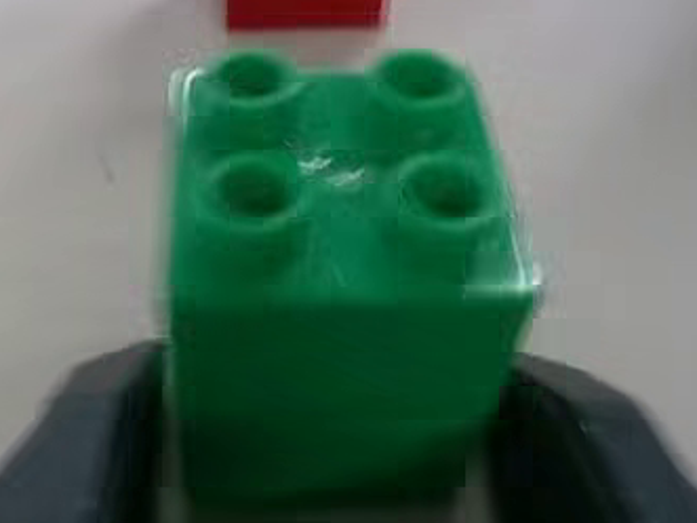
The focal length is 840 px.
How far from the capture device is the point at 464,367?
0.082 meters

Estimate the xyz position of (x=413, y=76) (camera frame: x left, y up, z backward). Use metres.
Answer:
(-0.007, 0.020, -0.093)

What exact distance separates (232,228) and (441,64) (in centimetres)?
3.4

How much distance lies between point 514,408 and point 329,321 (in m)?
0.026

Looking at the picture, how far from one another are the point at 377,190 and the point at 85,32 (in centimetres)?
10.4

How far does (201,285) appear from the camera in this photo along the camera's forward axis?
7.3 centimetres

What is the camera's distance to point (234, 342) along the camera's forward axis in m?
0.075

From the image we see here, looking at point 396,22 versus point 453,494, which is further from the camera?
point 396,22

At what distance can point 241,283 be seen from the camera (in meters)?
0.073

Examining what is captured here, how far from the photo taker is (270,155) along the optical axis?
85 mm

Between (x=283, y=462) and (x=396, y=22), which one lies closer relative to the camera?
(x=283, y=462)

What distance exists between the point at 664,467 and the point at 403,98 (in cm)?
4.2

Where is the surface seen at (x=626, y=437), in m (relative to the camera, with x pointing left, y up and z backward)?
(-0.025, -0.016, -0.077)

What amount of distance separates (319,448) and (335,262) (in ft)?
0.083

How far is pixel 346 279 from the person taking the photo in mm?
75

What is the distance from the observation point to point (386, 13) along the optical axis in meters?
0.167

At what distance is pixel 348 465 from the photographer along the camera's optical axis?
92mm

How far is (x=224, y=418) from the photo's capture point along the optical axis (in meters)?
0.084

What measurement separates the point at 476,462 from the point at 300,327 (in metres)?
0.033

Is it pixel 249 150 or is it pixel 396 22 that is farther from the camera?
pixel 396 22

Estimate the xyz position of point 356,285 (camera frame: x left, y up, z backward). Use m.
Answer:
(-0.001, -0.002, -0.074)
